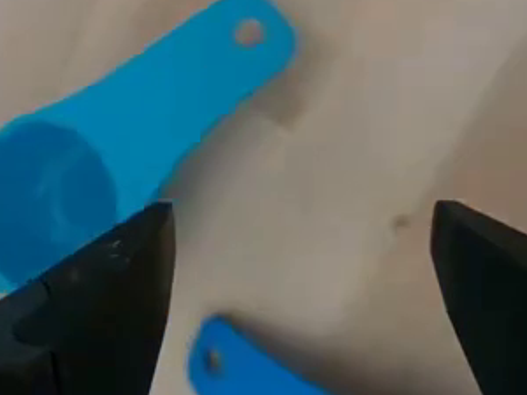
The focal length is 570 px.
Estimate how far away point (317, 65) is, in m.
0.185
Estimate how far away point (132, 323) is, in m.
0.074
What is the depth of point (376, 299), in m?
0.179
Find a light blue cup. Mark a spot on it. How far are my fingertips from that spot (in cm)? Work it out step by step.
Where the fingertips would meet: at (313, 225), depth ≈ 11.0 cm
Light blue cup: at (116, 139), depth ≈ 17.5 cm
Ahead = object depth - fingertip depth = 17.5 - 11.0 = 6.5 cm
Right of the fingertips ≈ -5.4 cm
Down from the fingertips ≈ -1.5 cm
Total distance = √(ahead² + right² + down²) = √(6.5² + (-5.4)² + (-1.5)²) = 8.6 cm
